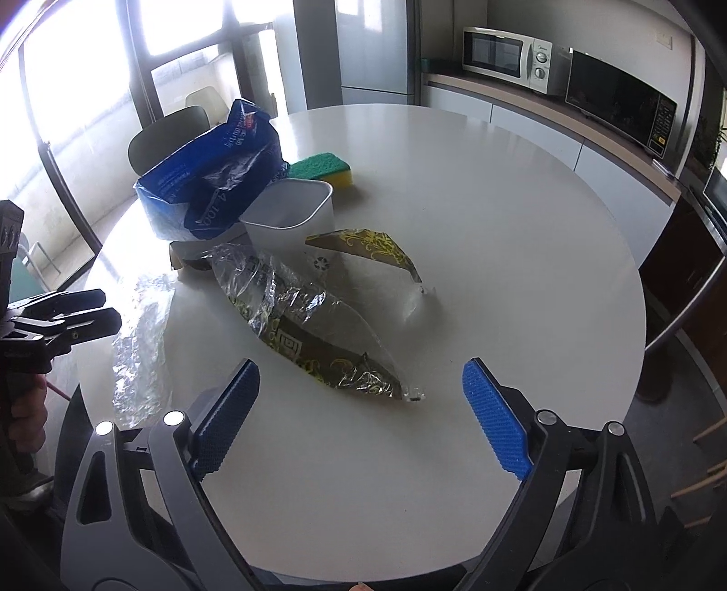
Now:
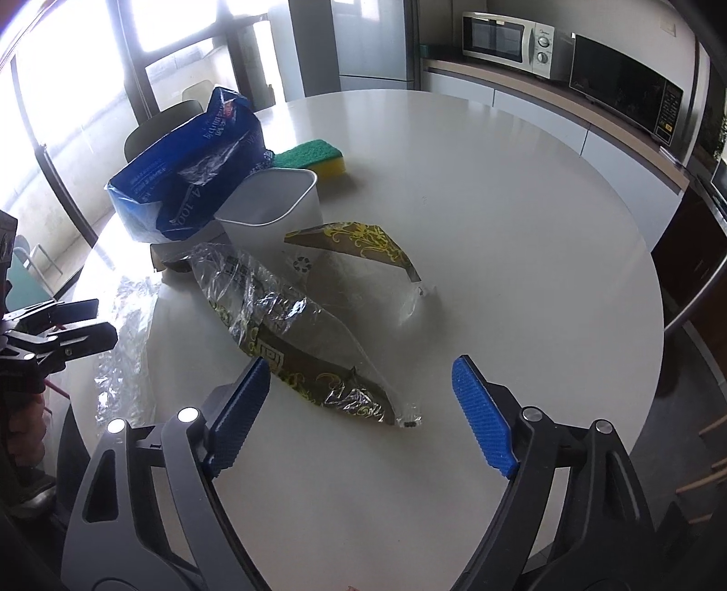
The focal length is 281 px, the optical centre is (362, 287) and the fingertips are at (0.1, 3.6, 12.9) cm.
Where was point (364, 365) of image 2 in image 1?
[376, 350]
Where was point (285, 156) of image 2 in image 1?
[297, 167]
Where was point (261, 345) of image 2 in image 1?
[280, 335]
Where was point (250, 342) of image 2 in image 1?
[270, 332]
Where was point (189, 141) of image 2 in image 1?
[211, 149]
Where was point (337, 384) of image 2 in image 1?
[349, 368]
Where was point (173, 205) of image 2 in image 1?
[199, 207]
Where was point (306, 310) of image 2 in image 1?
[325, 302]
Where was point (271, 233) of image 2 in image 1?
[292, 236]
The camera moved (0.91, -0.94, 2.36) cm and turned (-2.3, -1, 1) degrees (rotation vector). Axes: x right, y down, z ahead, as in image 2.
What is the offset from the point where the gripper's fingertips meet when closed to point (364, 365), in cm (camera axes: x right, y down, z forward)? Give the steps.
Same point in image 1: (376, 350)
Lens distortion: small
Corrected for the turn = (376, 350) rotated by (2.3, 1, -1) degrees = (382, 338)
Parallax in y = 338 − 365 = -27 px
Pixels from centre = 338 − 287 = 51 px
Depth = (focal length × move down − pixels from centre × move ahead) / parallax = (281 × (-0.94) − 51 × 2.36) / (-27) = (-264.14 − 120.36) / (-27) = -384.5 / (-27) = 14.2 cm
Right of the camera = (x − centre x) × depth / focal length = (364 − 362) × 14.2 / 281 = 0.1 cm
Down from the camera = (y − centre y) × depth / focal length = (365 − 287) × 14.2 / 281 = 3.9 cm
From the fingertips = (right, down, depth) − fingertips = (0.1, 3.9, 14.2) − (0.1, 3.6, 12.9) = (0.0, 0.3, 1.3) cm
Between the fingers? maybe
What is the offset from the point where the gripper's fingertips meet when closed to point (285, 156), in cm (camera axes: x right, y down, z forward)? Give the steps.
Same point in image 1: (297, 167)
Lens distortion: too large to triangulate
Depth ≈ 27.4 cm
Right of the camera ≈ -8.5 cm
Down from the camera ≈ -14.4 cm
From the fingertips = (right, down, depth) − fingertips = (-8.5, -14.4, 27.4) − (0.1, 3.6, 12.9) = (-8.6, -18.0, 14.5) cm
Between the fingers? no
